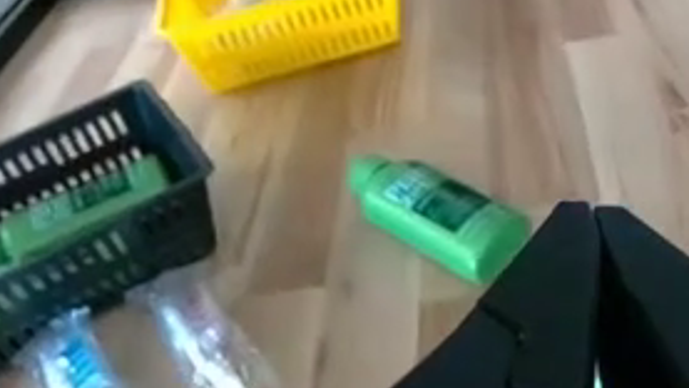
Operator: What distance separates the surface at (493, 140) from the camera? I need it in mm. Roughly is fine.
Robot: 432 mm
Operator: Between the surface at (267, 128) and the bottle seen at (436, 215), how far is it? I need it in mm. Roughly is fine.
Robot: 169 mm
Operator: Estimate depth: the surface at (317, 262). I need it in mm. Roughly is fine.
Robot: 401 mm
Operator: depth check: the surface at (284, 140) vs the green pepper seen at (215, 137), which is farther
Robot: not in this picture
